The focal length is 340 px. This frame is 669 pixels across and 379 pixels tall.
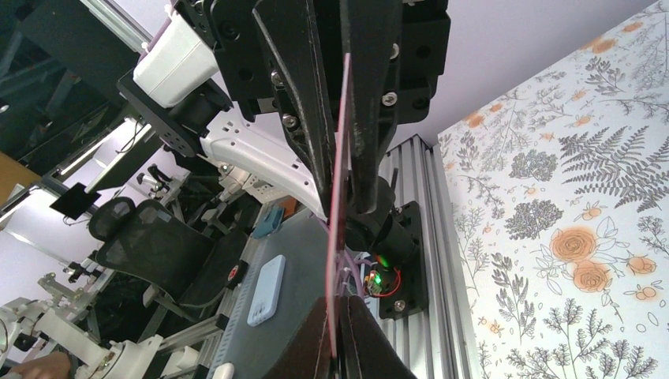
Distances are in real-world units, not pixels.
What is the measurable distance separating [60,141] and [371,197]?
4979 millimetres

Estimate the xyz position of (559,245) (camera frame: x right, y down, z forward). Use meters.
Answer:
(0.236, 0.056, 0.354)

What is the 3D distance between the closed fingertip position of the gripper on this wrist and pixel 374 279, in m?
0.402

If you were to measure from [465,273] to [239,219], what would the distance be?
225.4 cm

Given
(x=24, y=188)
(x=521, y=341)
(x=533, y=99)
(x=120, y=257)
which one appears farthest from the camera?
(x=24, y=188)

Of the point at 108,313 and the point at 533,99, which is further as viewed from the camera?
the point at 108,313

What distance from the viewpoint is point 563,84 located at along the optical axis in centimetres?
50.9

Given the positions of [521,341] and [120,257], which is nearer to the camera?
[521,341]

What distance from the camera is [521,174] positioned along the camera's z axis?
1.496ft

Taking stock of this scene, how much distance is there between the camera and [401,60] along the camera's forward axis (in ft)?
0.514

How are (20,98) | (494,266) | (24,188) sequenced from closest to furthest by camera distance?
(494,266)
(24,188)
(20,98)

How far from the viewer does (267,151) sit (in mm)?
425

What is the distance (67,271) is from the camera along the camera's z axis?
325.1cm

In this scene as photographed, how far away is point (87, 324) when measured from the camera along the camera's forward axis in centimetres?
245.0

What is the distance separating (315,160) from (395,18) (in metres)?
0.055

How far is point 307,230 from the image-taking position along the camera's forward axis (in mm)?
778

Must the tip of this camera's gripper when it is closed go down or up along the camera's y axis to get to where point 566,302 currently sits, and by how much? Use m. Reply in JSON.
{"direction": "down", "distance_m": 0.069}

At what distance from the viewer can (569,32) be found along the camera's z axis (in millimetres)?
553

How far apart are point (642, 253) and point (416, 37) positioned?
30.5 cm

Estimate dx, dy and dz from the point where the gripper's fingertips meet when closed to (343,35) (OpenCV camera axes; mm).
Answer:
(1, -86, 16)

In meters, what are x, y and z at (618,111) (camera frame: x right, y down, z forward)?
(0.347, -0.099, 0.412)

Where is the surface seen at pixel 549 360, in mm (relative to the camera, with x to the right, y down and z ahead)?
(187, 147, 294)

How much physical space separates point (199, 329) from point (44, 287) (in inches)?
87.94

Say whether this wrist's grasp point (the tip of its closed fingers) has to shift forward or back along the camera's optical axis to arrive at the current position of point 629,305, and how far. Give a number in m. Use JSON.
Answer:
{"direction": "forward", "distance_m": 0.185}

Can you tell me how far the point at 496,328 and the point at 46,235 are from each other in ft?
13.966

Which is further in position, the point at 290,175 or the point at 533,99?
the point at 533,99

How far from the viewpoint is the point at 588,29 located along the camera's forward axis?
0.544 meters
